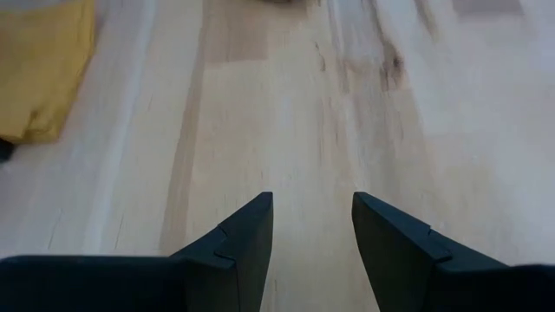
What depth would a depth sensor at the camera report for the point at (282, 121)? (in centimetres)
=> about 16.7 centimetres
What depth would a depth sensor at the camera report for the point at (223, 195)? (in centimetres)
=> about 15.1 centimetres
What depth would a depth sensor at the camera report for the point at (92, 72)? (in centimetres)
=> about 19.4 centimetres
